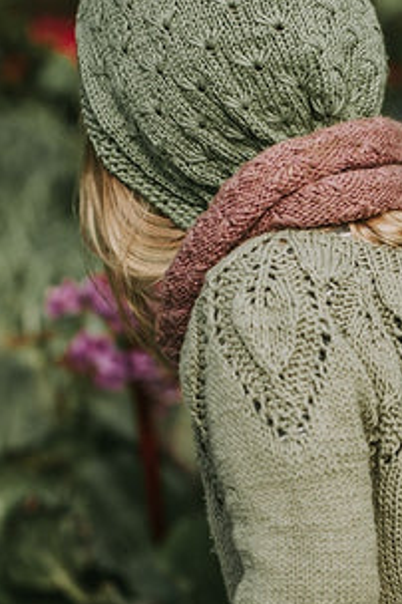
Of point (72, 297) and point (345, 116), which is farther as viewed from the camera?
point (72, 297)

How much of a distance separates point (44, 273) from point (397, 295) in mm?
2522

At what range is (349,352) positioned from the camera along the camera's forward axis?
1238mm

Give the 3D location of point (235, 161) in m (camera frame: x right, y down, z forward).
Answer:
(0.04, -0.16, 1.39)

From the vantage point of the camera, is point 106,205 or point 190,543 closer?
point 106,205

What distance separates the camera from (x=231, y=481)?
1213 millimetres

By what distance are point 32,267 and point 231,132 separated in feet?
8.09

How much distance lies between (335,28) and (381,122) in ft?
0.39

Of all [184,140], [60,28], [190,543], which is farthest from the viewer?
[60,28]

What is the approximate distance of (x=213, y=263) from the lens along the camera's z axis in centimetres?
133

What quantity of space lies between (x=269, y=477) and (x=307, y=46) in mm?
480

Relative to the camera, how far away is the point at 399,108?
14.4ft

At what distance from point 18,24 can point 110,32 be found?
17.0 feet

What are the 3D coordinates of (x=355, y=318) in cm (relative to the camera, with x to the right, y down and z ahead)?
(16, 2, 126)

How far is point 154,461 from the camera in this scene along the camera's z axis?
2.33 m

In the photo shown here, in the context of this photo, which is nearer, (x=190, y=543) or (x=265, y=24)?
(x=265, y=24)

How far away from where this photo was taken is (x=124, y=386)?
8.41 ft

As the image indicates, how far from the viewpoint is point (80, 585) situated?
2.56 metres

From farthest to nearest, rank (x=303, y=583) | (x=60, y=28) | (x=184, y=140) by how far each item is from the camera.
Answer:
(x=60, y=28) → (x=184, y=140) → (x=303, y=583)

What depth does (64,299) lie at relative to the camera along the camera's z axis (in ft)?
7.77

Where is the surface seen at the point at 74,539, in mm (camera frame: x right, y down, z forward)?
(-262, 493, 2552)

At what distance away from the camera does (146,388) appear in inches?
88.3

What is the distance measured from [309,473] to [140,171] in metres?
0.46
